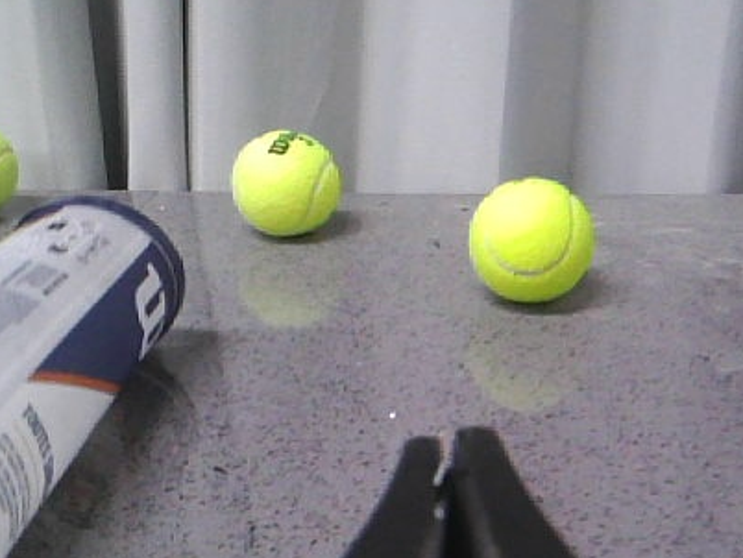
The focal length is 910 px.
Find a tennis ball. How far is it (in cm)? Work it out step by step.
Pixel: (531, 241)
Endpoints: (531, 178), (531, 302)
Apparent size = 302 - 178 = 124 px
True size ≈ 6.4 cm
Distance = focal length × true size / apparent size = 910 × 6.4 / 124 = 47.0 cm
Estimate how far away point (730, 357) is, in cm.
43.7
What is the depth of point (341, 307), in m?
0.48
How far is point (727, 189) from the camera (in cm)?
68.9
